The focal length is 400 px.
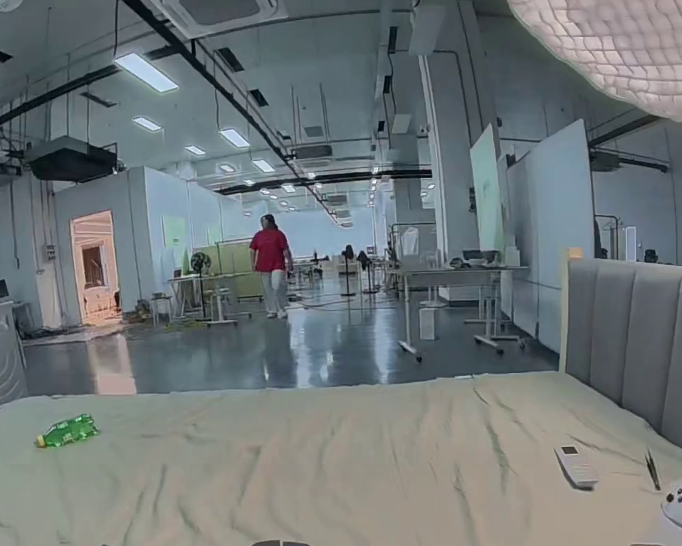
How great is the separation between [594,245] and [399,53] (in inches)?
217.73

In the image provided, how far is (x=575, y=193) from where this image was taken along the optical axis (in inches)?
105.63

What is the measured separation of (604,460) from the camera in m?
0.606

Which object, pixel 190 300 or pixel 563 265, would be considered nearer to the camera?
pixel 563 265

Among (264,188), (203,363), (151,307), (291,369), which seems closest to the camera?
(291,369)

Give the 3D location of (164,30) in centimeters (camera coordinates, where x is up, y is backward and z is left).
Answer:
(282.7, -380.8, 179.1)

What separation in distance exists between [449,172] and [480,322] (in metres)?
2.448

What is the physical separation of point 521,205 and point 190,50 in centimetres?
429.9

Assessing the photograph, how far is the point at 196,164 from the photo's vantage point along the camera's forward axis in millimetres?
7699

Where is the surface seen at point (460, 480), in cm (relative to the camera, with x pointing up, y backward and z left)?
(-33.4, -60.1, -21.3)

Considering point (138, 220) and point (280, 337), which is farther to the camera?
point (138, 220)

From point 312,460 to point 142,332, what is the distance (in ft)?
19.193

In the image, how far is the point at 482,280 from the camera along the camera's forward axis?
3.516 metres

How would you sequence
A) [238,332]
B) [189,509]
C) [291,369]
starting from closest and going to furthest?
[189,509] → [291,369] → [238,332]

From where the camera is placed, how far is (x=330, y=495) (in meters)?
0.574

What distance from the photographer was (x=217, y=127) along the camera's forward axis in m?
7.490

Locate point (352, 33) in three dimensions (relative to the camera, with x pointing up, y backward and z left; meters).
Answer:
(4.183, -6.380, -0.313)

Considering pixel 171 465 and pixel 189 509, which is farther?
pixel 171 465

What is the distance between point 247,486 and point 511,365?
9.247 feet

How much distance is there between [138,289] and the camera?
22.058 feet

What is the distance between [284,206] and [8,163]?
548.3 cm

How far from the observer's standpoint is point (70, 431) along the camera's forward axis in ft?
2.616

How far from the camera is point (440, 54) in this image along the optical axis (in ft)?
19.594
